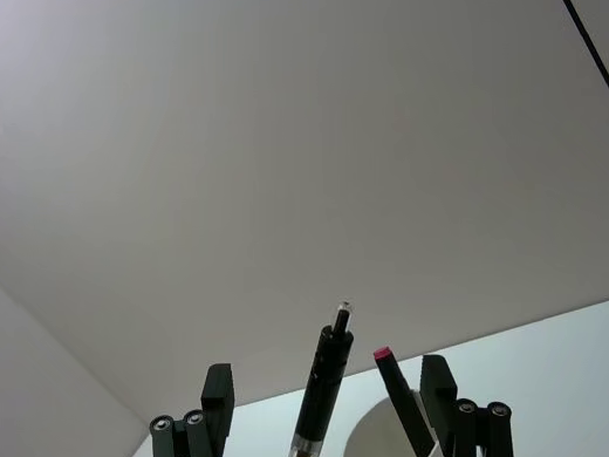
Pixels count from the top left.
Question: Locate a pen with one point. If something is missing from the image, reply n/a.
Answer: (321, 400)

